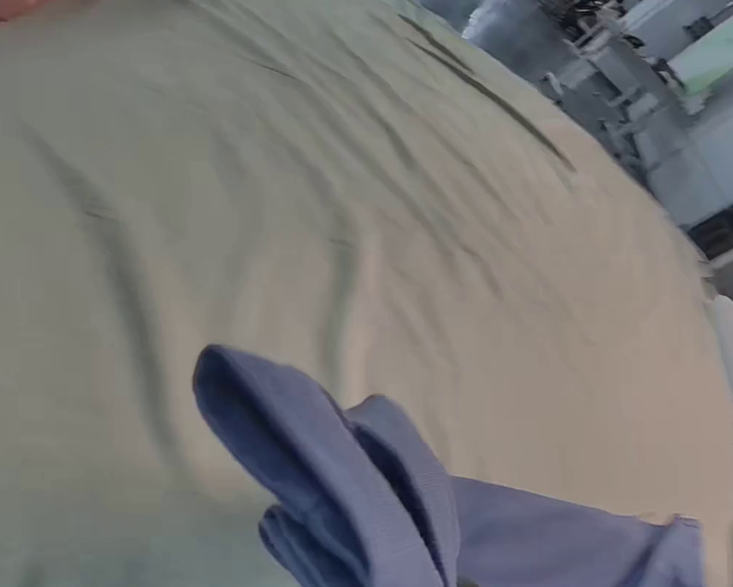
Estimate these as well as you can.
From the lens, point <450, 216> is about 45.5 cm away.
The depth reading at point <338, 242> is 35.9 cm.
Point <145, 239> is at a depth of 28.2 cm.
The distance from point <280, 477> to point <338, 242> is 28.8 cm.
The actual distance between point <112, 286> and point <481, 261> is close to 34.8 cm.
